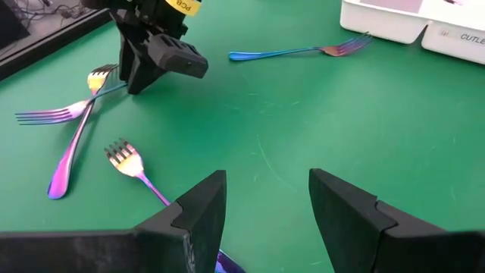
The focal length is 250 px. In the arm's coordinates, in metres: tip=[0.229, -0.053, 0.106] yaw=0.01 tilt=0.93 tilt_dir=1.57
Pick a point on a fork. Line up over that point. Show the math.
Fork: pixel (129, 163)
Spot straight below the gripper: (254, 240)
Error right in the picture ≈ -0.124 m
Error up in the picture ≈ 0.071 m
Picture right, in the arm's axes = (cos(yaw), sin(yaw)) = (cos(0.01), sin(0.01)) = (1.000, 0.010)
Picture up, in the arm's axes = (-sin(yaw), cos(yaw)) = (-0.010, 1.000)
Move = error right * picture right + error up * picture up = -0.124 * (1.000, 0.010) + 0.071 * (-0.010, 1.000) = (-0.125, 0.070) m
New position = tip + move = (0.229, -0.053) + (-0.125, 0.070) = (0.104, 0.017) m
Length of the move = sqrt((-0.125)^2 + 0.070^2) = 0.143 m
Lined up before the move (within 0.02 m)? 0.143 >= 0.02, so no
